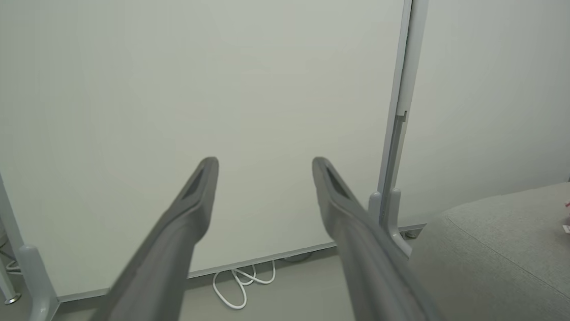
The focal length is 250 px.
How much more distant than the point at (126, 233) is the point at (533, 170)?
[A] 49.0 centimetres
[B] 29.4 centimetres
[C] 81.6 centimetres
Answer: [A]
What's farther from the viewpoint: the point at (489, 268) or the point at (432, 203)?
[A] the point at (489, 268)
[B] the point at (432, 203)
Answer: [B]
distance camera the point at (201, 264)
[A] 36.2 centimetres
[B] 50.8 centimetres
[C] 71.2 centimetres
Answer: [C]
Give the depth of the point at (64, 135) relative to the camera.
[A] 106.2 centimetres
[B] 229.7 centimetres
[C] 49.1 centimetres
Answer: [C]
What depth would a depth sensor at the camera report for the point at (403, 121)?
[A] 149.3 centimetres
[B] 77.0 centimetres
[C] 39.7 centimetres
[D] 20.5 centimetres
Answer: [B]
